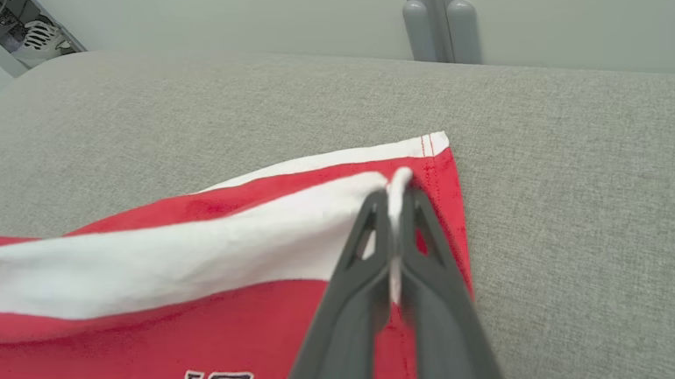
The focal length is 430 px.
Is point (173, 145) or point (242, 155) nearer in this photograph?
point (242, 155)

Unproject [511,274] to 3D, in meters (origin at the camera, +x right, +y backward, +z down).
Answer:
(0.083, -0.202, 0.041)

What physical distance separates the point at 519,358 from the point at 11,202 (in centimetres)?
40.6

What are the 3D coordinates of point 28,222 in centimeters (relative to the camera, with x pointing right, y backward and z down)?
(-23.8, -35.4, 2.5)

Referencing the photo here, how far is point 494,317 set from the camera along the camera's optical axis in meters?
0.19

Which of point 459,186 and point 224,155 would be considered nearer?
point 459,186

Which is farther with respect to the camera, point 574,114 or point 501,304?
point 574,114

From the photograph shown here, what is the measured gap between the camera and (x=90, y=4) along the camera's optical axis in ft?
3.31

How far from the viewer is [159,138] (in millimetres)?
365

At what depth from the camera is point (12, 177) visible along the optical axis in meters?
0.41

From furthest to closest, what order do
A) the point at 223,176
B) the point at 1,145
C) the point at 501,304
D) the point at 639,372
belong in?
the point at 1,145 → the point at 223,176 → the point at 501,304 → the point at 639,372

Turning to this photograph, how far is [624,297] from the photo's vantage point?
0.18 metres

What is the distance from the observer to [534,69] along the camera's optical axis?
29.3 cm

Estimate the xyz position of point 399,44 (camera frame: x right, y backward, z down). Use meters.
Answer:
(0.102, -0.696, -0.240)

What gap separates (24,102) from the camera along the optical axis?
509 millimetres

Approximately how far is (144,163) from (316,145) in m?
0.14

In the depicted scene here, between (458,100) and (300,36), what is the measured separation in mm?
561

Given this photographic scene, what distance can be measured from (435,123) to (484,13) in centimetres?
38.0

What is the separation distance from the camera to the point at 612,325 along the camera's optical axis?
175mm

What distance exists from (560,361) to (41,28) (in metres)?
1.35

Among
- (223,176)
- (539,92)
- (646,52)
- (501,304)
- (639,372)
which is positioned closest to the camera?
(639,372)

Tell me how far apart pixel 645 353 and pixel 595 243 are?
5.2 cm

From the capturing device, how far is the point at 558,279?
194mm
